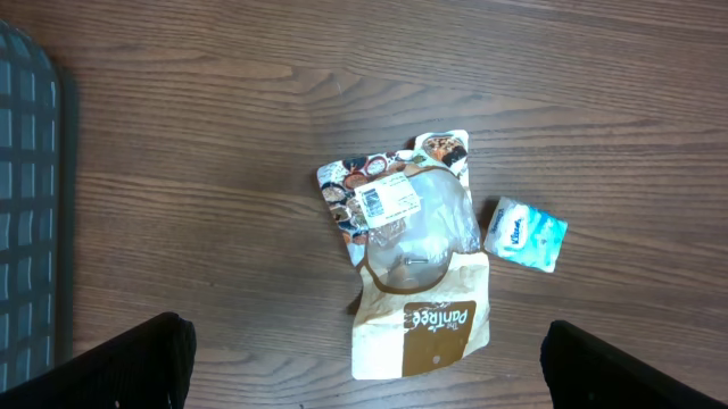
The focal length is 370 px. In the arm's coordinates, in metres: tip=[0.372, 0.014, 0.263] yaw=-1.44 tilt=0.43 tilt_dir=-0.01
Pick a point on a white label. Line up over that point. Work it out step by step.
White label: at (388, 198)
Where the gripper would land: (347, 234)
Gap right in the picture ~ 0.035 m
Gap up in the picture ~ 0.033 m
Picture right, in the arm's axes = (cos(yaw), sin(yaw)) = (cos(-1.44), sin(-1.44)) = (0.130, -0.991)
Picture up, in the arm's axes = (-sin(yaw), cos(yaw)) = (0.991, 0.130)
Move = gap right * picture right + gap up * picture up = 0.035 * (0.130, -0.991) + 0.033 * (0.991, 0.130) = (0.037, -0.030) m
Goal = tip + move = (0.372, 0.014) + (0.037, -0.030) = (0.409, -0.016) m
Length of the move = sqrt(0.037**2 + (-0.030)**2) = 0.048 m
Lined up before the move (within 0.02 m)? 0.048 >= 0.02, so no
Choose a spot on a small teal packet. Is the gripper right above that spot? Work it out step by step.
Small teal packet: at (524, 239)
Where the gripper would land: (347, 234)
Gap right in the picture ~ 0.159 m
Gap up in the picture ~ -0.002 m
Picture right, in the arm's axes = (cos(yaw), sin(yaw)) = (cos(-1.44), sin(-1.44)) = (0.130, -0.991)
Picture up, in the arm's axes = (-sin(yaw), cos(yaw)) = (0.991, 0.130)
Move = gap right * picture right + gap up * picture up = 0.159 * (0.130, -0.991) + (-0.002) * (0.991, 0.130) = (0.019, -0.158) m
Goal = tip + move = (0.372, 0.014) + (0.019, -0.158) = (0.391, -0.144) m
Length of the move = sqrt(0.019**2 + (-0.158)**2) = 0.159 m
Lined up (within 0.02 m)? 0.159 >= 0.02, so no
